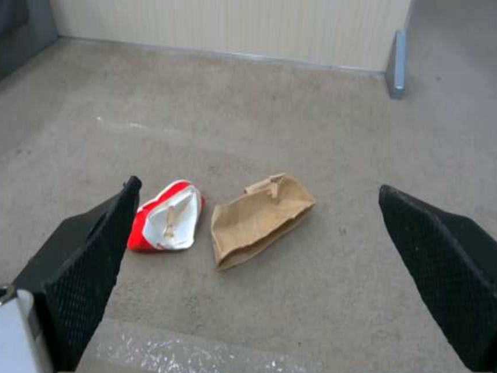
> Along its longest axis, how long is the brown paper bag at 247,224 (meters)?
0.193 m.
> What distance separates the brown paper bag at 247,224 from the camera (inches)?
19.6 in.
